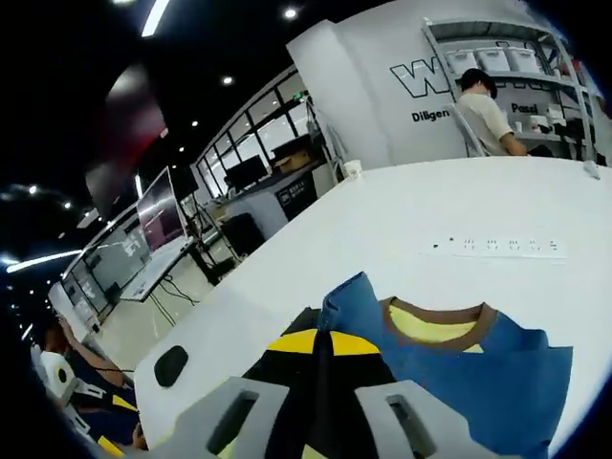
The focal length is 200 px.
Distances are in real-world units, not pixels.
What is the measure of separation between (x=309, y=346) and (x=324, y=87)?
291.6 centimetres

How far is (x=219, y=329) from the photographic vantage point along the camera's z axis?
47.9 cm

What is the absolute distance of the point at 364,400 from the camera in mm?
48

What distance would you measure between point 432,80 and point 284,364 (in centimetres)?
271.0

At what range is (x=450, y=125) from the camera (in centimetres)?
167.1

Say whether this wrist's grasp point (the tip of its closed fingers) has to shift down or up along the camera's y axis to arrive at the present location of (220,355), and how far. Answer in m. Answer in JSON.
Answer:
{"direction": "down", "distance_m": 0.223}

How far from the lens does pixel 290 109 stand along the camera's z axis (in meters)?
3.30

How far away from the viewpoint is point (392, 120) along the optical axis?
6.684ft

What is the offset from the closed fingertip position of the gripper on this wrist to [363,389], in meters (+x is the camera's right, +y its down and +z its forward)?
(0.005, -0.003, -0.074)

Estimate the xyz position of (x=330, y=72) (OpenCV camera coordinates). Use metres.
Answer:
(0.184, -2.194, 2.032)

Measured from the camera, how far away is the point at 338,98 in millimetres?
2131

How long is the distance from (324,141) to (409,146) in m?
1.08

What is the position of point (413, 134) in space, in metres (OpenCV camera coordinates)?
(1.155, -1.220, 1.987)

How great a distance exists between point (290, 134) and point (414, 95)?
251.8 centimetres

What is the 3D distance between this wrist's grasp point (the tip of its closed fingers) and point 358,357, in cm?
5.1

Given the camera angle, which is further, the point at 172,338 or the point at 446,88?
the point at 446,88

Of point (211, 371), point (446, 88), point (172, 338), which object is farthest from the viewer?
point (446, 88)

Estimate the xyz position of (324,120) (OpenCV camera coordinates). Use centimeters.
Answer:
(10.5, -148.9, 229.7)

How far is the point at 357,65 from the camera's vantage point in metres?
1.84

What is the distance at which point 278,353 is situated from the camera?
8.1 centimetres

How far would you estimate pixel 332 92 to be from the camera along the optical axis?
7.008 ft

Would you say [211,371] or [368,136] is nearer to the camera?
[211,371]

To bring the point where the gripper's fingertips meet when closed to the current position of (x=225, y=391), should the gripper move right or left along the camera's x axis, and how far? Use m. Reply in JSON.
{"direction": "left", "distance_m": 0.043}

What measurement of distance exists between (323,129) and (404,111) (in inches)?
41.43

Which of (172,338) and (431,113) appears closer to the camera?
(172,338)

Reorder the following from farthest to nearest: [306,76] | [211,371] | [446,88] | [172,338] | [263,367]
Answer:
[306,76] > [446,88] > [172,338] > [211,371] > [263,367]

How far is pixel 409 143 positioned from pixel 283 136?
2.58 m
